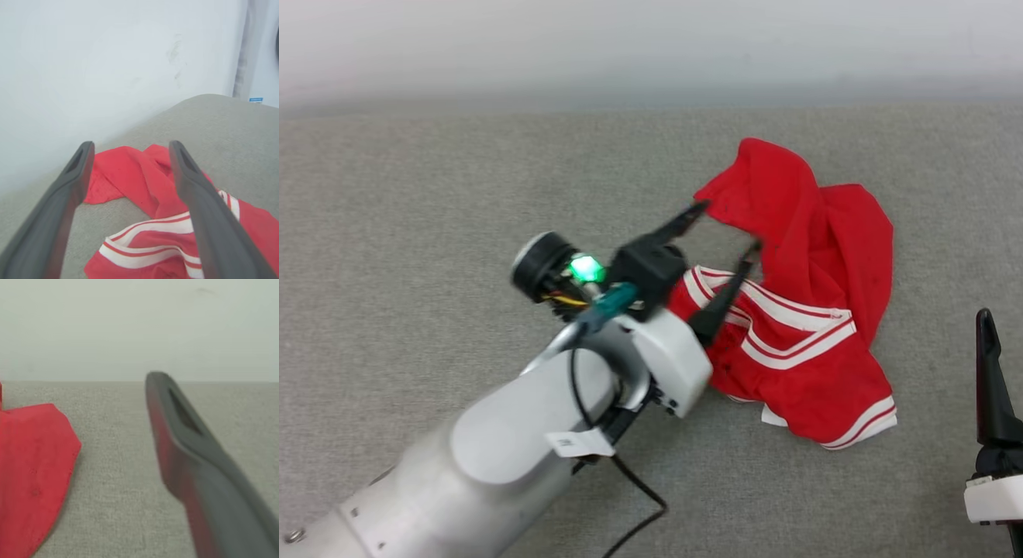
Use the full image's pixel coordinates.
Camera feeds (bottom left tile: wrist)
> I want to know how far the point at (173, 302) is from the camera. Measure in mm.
approx. 577 mm
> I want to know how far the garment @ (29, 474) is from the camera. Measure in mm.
approx. 264 mm
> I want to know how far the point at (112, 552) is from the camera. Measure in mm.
approx. 256 mm
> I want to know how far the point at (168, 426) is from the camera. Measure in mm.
approx. 90 mm
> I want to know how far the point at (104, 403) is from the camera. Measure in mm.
approx. 412 mm
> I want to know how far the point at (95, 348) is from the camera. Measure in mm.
approx. 605 mm
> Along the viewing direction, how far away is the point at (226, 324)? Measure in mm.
approx. 603 mm
